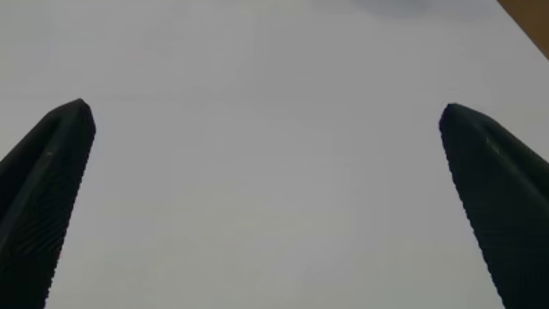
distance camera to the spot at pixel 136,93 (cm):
33.4
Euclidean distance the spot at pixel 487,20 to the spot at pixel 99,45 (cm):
38.1
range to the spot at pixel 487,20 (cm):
47.0
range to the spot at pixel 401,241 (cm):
26.9
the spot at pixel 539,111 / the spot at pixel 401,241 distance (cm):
19.0
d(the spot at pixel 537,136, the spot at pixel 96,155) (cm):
31.6
